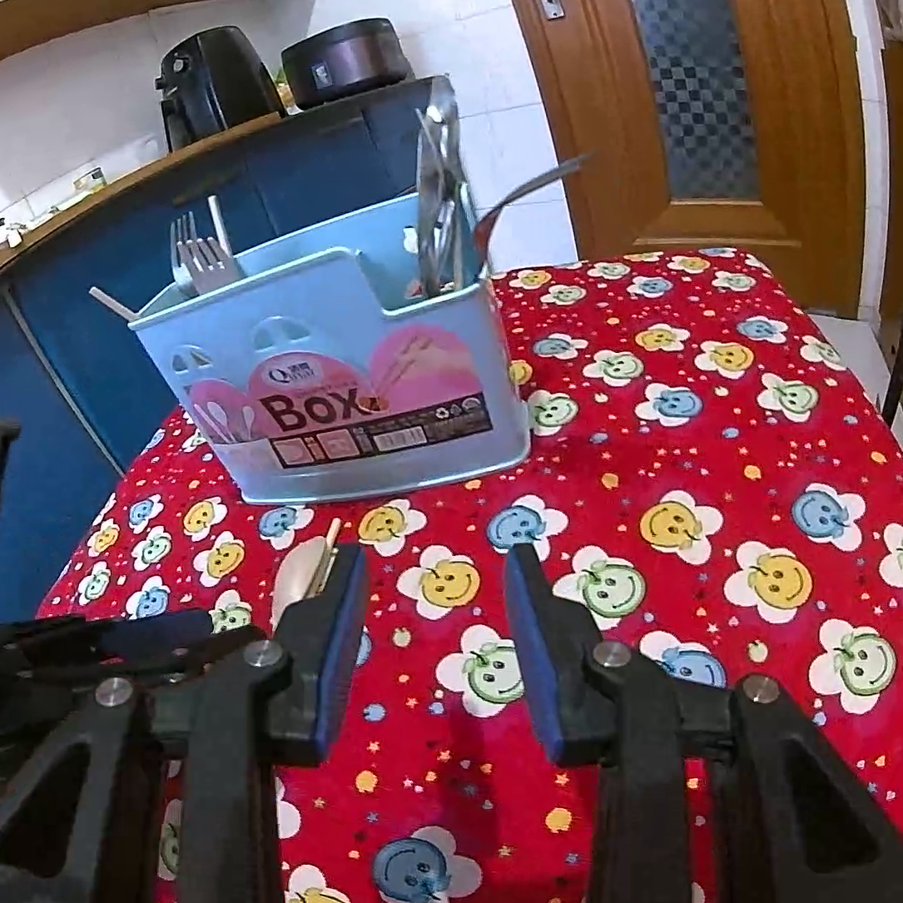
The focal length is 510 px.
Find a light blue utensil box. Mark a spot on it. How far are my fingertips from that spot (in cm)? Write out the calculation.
Where the fingertips would meet: at (437, 570), depth ≈ 12.9 cm
Light blue utensil box: at (323, 383), depth ≈ 24.1 cm
Forward = object depth − fingertip depth = 24.1 − 12.9 = 11.2 cm
Right of the fingertips ≈ -5.4 cm
Down from the fingertips ≈ -5.9 cm
Total distance = √(forward² + right² + down²) = √(11.2² + (-5.4)² + (-5.9)²) = 13.8 cm
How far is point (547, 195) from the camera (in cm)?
136.2
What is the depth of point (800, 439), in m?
0.217
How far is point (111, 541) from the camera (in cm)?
34.0
